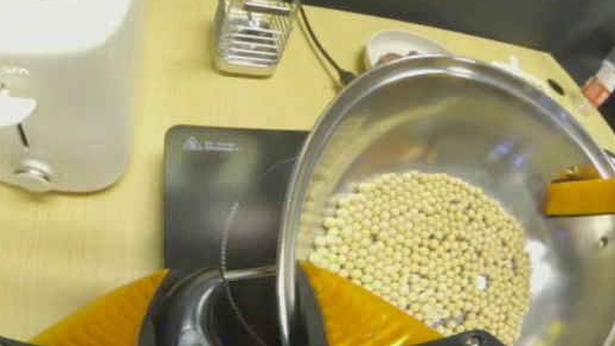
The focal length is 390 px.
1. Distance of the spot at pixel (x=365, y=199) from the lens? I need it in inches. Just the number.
9.7
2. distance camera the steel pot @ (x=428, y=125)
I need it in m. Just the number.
0.262
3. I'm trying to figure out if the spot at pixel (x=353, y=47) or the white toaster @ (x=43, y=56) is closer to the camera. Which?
white toaster @ (x=43, y=56)
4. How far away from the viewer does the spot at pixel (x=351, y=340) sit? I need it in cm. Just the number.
10.4
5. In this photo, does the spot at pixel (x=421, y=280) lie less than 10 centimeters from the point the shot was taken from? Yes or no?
No
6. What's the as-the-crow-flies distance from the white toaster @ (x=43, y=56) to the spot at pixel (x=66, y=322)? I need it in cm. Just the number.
10.5
